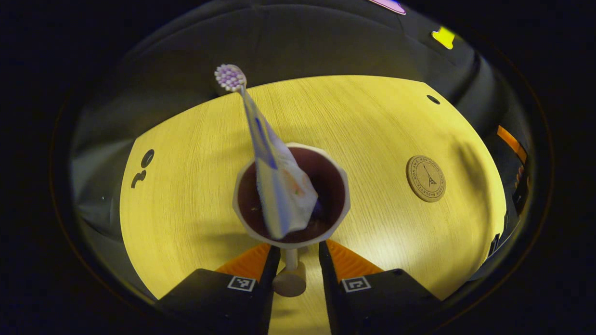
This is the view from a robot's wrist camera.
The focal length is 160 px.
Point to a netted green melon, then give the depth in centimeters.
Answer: not in view
What's the depth of the wooden desktop at (195, 188) in this frame? Round it.
Answer: about 20 cm
Along the viewing direction, how far away is pixel (300, 157)? Round it.
Answer: about 12 cm
For this image, determine the depth of pixel (356, 218). Round it.
Answer: about 18 cm
